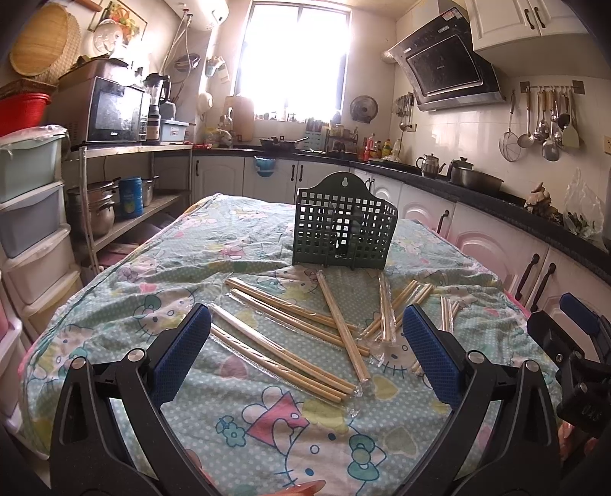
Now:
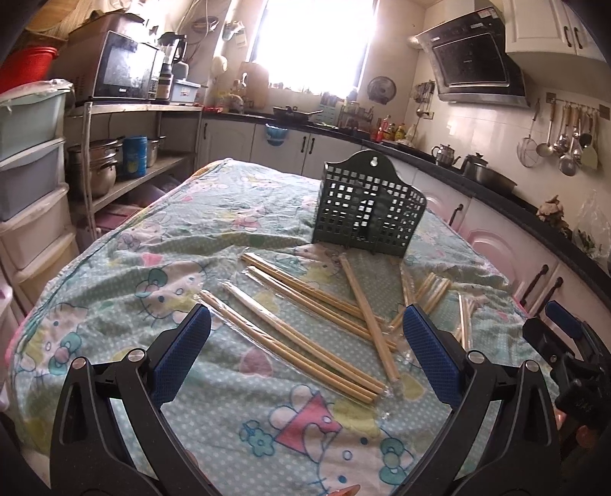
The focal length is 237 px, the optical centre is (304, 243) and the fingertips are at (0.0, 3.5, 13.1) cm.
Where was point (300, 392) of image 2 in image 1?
[271, 392]
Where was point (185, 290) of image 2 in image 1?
[175, 312]
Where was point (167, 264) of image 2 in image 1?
[160, 291]
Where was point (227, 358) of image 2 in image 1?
[208, 364]
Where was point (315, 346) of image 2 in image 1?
[288, 353]
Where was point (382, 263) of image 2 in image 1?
[360, 277]
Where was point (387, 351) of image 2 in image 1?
[357, 355]
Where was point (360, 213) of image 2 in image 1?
[336, 232]
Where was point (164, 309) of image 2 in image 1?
[157, 327]
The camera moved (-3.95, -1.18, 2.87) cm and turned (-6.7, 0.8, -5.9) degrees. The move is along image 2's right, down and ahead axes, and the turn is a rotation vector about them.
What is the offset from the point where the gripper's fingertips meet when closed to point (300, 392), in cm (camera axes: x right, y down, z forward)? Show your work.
In image 1: (271, 392)
Lens distortion: too large to triangulate
Depth by eye ≈ 15.8 cm
Right of the camera ≈ -0.3 cm
Down from the camera ≈ 11.6 cm
Offset = (right, down, depth) - fingertips = (-0.3, 11.6, 15.8) - (0.0, 3.5, 13.1) = (-0.3, 8.1, 2.7) cm
If I closed now, would that point be between the fingertips? no
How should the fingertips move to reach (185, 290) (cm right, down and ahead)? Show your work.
In image 1: (175, 312)
Lens distortion: too large to triangulate
Depth by eye ≈ 22.1 cm
Right of the camera ≈ -12.5 cm
Down from the camera ≈ 4.9 cm
Offset = (right, down, depth) - fingertips = (-12.5, 4.9, 22.1) - (0.0, 3.5, 13.1) = (-12.5, 1.4, 9.0) cm
If I closed now, would that point be between the fingertips? no
